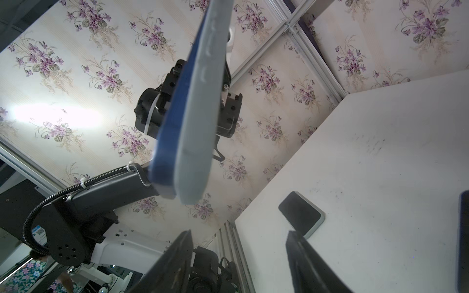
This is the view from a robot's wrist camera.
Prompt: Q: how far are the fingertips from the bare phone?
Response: From the fingertips, the distance to the bare phone comes to 38.7 cm.

